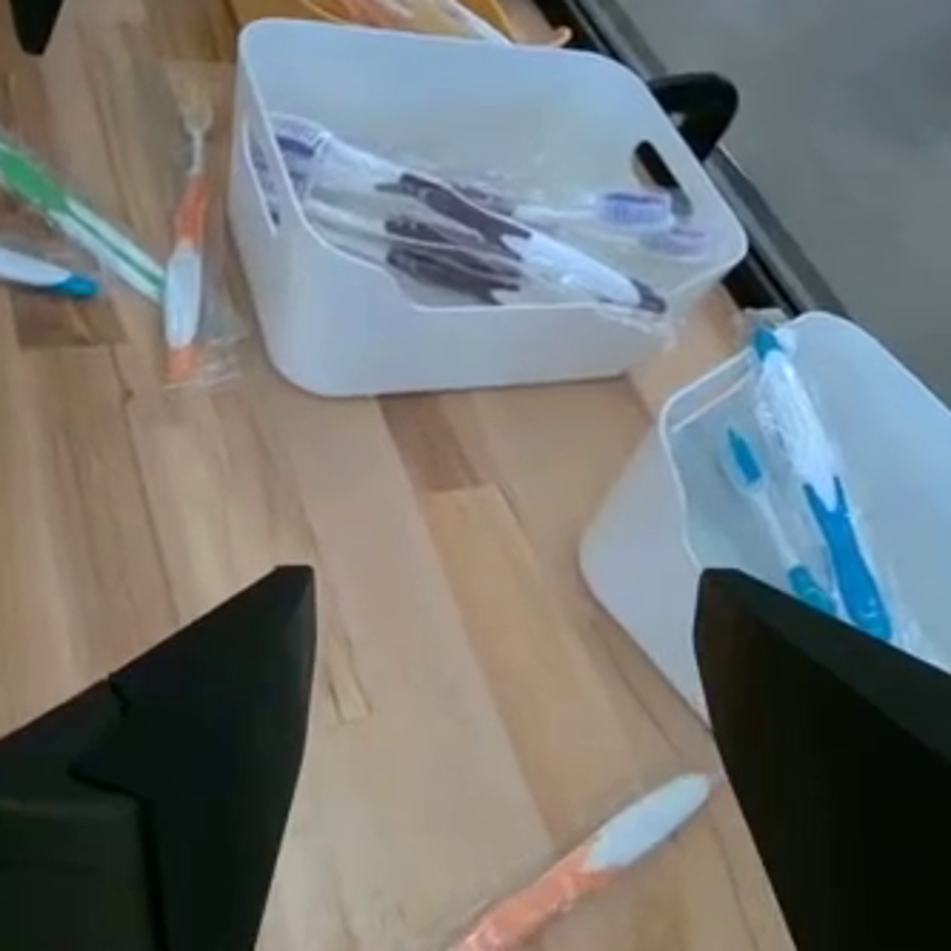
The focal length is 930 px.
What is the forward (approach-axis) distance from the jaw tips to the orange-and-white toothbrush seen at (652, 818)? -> 14.9 centimeters
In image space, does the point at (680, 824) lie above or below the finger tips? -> below
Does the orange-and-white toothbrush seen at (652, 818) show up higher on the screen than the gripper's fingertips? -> no
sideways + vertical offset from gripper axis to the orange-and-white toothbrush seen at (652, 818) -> right 6.6 centimeters, down 16.8 centimeters
